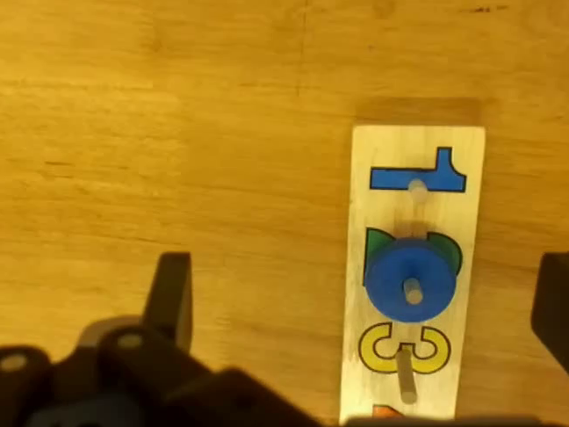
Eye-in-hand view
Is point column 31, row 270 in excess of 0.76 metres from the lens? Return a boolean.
False

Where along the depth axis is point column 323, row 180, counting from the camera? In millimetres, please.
293 millimetres

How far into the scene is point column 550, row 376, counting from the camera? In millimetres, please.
316 millimetres

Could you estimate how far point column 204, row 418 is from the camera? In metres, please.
0.087 metres

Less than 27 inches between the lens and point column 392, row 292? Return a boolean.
True

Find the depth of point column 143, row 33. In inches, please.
11.0 inches

